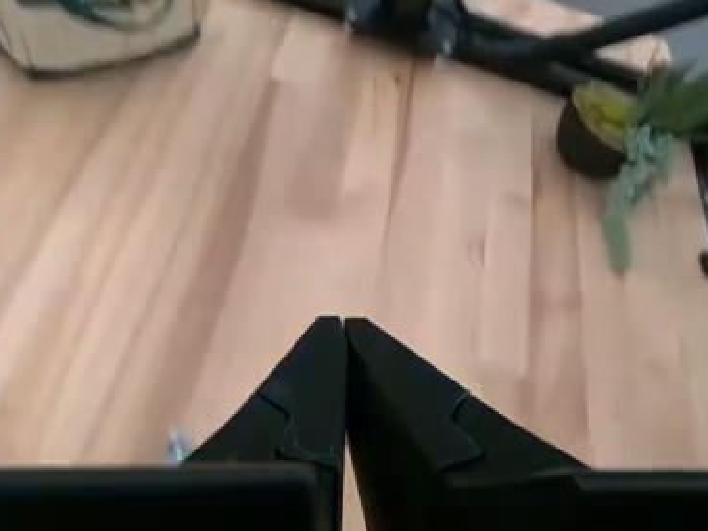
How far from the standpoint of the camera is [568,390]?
52.0 cm

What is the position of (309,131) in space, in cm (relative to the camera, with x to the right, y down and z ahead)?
(-4.3, -12.7, 58.2)

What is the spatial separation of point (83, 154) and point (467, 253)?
34.0 centimetres

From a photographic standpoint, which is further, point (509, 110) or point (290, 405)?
point (509, 110)

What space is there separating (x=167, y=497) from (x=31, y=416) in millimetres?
407

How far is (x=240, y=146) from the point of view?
54.7 centimetres

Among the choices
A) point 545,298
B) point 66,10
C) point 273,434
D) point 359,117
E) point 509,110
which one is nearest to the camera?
point 273,434

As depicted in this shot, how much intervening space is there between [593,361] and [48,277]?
1.442 feet

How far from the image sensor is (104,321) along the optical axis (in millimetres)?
428

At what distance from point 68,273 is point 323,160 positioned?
246 millimetres

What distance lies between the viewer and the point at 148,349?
428mm

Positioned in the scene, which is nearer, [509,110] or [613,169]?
[613,169]

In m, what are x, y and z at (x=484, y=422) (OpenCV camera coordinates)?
(0.014, 0.017, 0.070)

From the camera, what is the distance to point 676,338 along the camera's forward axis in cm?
58.4

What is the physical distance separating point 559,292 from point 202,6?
419mm

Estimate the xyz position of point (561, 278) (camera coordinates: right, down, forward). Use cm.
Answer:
(18.4, 1.2, 57.9)

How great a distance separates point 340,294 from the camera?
19.67 inches

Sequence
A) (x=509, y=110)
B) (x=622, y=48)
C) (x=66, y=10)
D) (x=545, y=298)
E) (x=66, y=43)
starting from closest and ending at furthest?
(x=66, y=10), (x=66, y=43), (x=545, y=298), (x=509, y=110), (x=622, y=48)

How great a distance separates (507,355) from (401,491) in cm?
46.4

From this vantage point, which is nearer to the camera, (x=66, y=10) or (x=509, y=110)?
(x=66, y=10)

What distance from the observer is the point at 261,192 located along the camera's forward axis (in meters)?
0.527

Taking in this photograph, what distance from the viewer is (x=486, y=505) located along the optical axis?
0.050 meters

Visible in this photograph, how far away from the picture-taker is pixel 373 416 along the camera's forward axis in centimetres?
8.2
